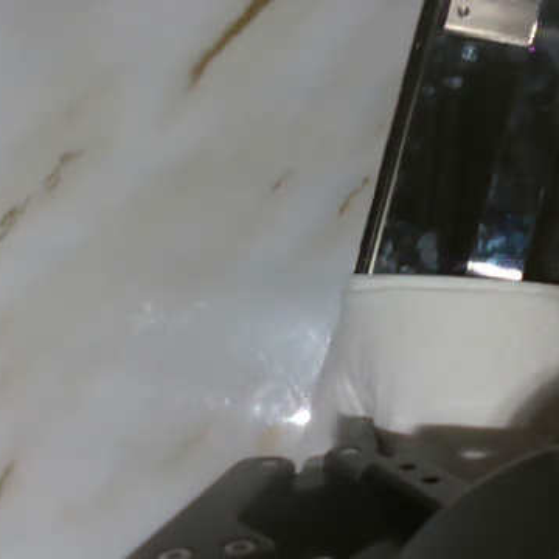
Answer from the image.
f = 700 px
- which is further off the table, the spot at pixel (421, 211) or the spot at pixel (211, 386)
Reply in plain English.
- It's the spot at pixel (421, 211).
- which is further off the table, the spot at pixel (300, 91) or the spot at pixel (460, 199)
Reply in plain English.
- It's the spot at pixel (460, 199).
